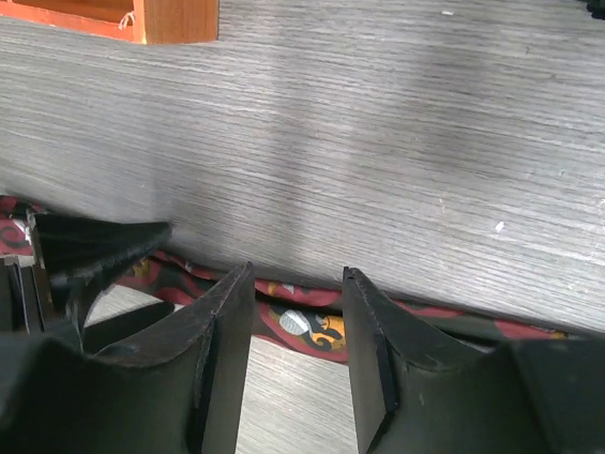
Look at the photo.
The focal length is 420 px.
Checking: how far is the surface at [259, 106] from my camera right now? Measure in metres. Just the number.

0.22

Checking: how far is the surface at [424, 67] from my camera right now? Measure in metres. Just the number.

0.17

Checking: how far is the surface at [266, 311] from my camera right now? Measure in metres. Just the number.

0.25

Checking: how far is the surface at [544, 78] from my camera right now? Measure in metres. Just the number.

0.15

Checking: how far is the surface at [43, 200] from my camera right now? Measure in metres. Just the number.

0.35

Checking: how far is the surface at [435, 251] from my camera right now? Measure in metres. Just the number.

0.20

